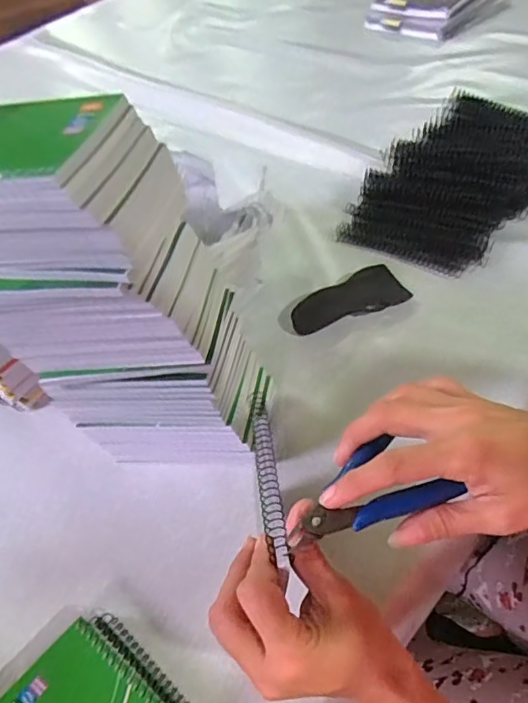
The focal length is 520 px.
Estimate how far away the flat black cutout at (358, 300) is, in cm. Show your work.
Opposite edges: (289, 320), (399, 282)
Real span ≈ 12.0 cm
Apparent span = sqrt((399 - 289)^2 + (320 - 282)^2) = 116 px
Distance from the camera = focal length * real span / apparent span = 520 * 12.0 / 116 = 53.8 cm
